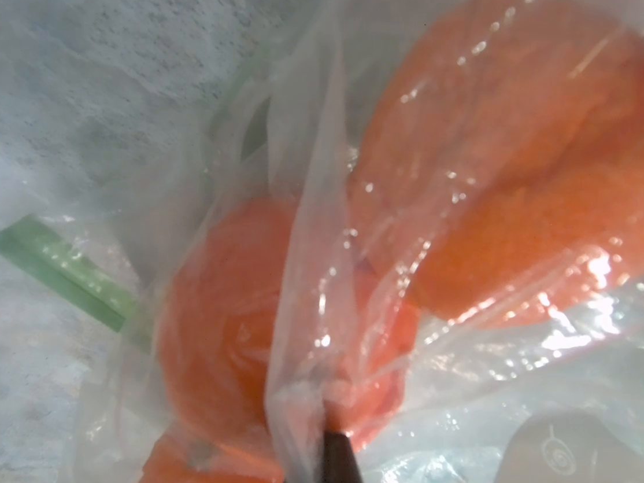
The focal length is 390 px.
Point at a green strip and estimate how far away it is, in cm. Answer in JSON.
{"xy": [34, 247], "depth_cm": 13.3}
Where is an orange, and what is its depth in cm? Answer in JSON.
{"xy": [609, 161], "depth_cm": 6.3}
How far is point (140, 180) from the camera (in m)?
0.130
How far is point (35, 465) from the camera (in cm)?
16.7
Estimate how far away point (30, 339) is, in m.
0.146
